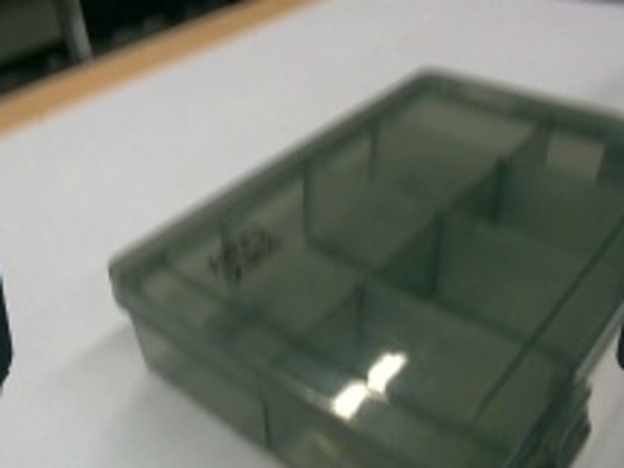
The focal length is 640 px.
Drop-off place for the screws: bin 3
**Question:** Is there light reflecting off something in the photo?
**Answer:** Yes, there are bright reflections near the front of the photo.

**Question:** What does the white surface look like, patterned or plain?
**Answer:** The white surface looks plain, with no clear pattern.

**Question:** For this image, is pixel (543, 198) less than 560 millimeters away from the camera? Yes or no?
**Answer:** Yes

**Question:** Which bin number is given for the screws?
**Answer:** Bin 3

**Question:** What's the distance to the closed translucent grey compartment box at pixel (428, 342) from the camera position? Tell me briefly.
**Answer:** Somewhere near 176 millimeters.

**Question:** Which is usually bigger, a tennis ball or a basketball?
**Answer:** A basketball

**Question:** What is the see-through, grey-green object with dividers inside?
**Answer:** It is a plastic compartment box.

